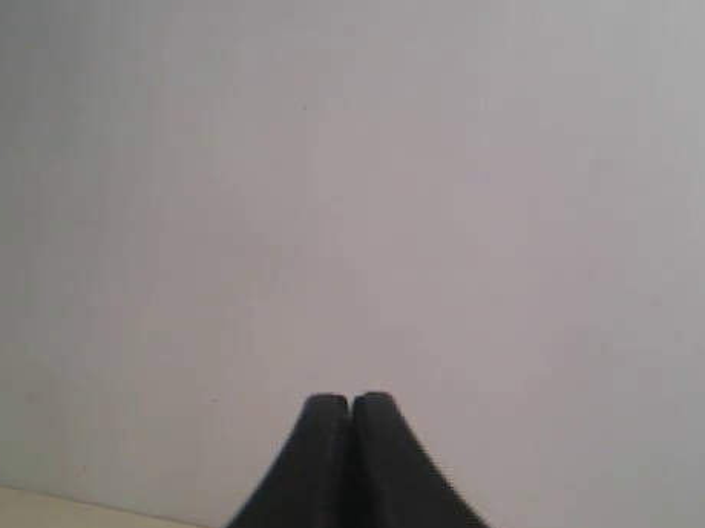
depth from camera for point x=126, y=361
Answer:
Approx. 94.4 centimetres
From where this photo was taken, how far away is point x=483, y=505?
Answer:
Approx. 91.6 centimetres
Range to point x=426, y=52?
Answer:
Approx. 84.2 centimetres
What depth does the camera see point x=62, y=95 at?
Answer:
Approx. 89.8 centimetres
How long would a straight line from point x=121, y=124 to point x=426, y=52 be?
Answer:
Approx. 36.9 centimetres
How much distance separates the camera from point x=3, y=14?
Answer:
Approx. 89.1 centimetres
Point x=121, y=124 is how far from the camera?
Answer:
Approx. 89.6 centimetres
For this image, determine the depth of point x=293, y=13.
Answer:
Approx. 85.2 centimetres
